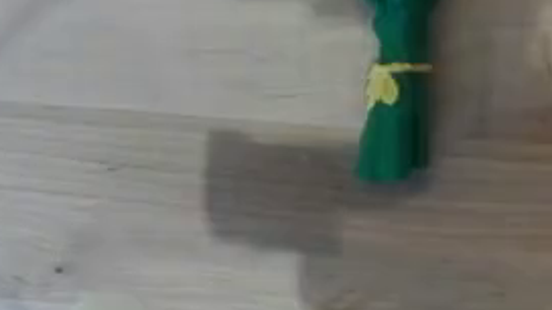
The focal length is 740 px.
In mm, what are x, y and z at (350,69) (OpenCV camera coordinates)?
(31, -35, 313)

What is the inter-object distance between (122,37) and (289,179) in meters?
0.09

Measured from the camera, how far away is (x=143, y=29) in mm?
317

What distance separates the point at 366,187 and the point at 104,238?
0.12m

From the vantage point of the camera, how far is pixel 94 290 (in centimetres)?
33.6

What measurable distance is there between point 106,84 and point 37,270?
0.303 ft

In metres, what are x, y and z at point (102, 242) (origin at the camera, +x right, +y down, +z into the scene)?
(-0.078, 0.040, 0.332)

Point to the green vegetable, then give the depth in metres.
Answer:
[396, 55], 0.291 metres

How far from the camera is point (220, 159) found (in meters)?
0.32

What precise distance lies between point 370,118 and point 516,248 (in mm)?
88

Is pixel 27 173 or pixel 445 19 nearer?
pixel 445 19

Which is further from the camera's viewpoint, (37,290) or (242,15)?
(37,290)

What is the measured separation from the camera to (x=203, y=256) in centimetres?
32.9

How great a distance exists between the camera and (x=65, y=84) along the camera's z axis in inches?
12.71

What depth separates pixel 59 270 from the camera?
335 millimetres

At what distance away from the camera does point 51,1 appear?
1.044 ft

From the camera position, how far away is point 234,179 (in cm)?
32.3
